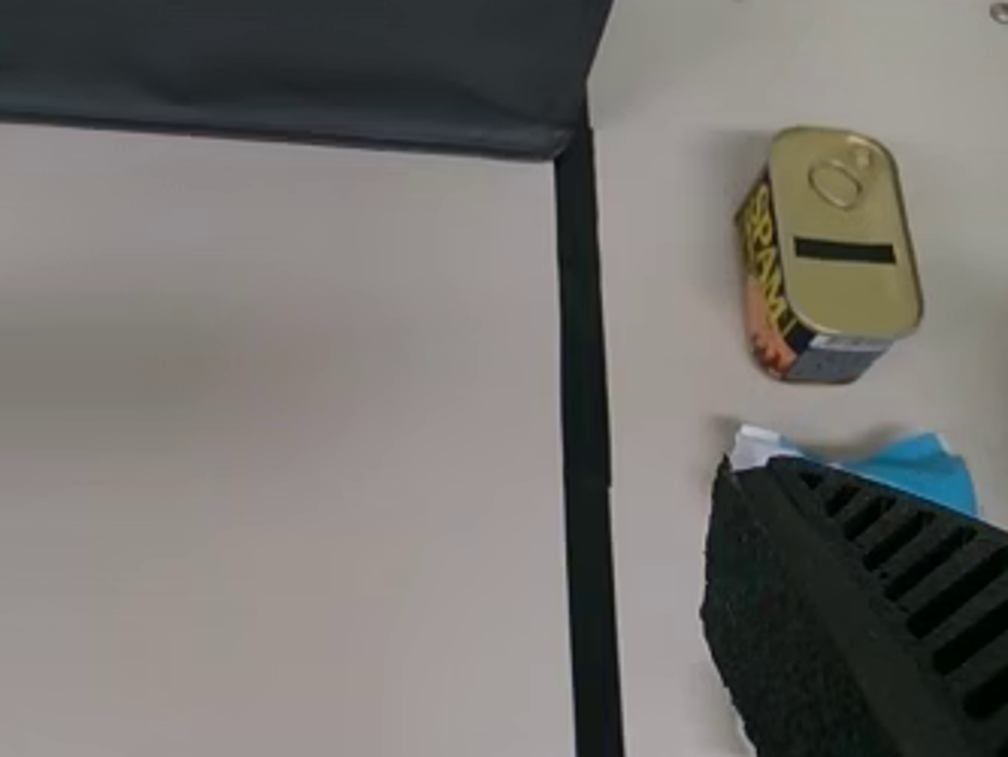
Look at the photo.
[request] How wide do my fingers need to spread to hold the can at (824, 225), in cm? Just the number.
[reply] 6.4
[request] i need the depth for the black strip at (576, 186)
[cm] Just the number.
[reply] 53.4
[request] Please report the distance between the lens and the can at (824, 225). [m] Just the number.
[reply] 0.481
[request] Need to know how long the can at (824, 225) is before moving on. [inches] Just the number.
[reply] 4.3
